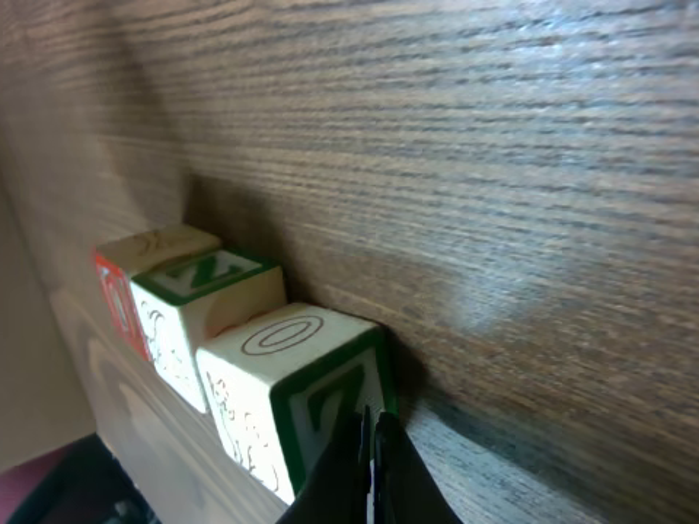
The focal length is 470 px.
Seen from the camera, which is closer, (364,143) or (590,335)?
(590,335)

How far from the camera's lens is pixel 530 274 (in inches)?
2.80

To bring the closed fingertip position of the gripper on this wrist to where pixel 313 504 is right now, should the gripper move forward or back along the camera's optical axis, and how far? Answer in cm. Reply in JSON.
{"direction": "back", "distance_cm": 3.5}

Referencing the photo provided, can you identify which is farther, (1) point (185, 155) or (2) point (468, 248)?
(1) point (185, 155)

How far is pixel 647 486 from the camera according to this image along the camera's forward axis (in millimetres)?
68

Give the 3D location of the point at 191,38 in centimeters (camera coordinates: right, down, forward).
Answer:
(-4.0, -5.7, 12.1)

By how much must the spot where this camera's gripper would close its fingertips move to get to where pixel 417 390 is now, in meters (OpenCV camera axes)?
(0.010, -0.007, 0.006)

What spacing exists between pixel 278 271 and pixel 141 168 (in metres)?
0.087

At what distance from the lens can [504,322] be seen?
0.078 m

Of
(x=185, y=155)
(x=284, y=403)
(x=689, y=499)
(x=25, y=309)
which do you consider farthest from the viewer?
(x=25, y=309)

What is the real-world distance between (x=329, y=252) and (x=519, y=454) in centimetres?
5.6

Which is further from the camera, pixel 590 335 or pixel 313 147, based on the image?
pixel 313 147

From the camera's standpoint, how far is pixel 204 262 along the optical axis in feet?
0.430

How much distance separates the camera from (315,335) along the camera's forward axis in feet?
0.334

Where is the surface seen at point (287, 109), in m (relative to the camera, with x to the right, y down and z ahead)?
(-0.013, -0.033, 0.102)

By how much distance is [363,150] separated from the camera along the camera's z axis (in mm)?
89

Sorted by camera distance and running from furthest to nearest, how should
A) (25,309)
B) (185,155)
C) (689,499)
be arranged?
(25,309), (185,155), (689,499)

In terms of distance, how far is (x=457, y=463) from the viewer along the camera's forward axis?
0.099 meters

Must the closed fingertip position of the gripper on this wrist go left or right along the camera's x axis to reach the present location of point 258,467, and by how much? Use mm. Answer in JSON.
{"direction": "left", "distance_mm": 23}

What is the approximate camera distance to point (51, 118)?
0.249 metres

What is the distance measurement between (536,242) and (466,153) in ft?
0.057

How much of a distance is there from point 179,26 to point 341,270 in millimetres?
78

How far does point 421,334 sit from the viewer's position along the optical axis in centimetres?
9.4

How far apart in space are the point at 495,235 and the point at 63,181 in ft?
0.918

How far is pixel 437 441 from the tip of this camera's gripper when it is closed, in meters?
0.017

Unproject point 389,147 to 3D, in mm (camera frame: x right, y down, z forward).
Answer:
(7, -20, 84)
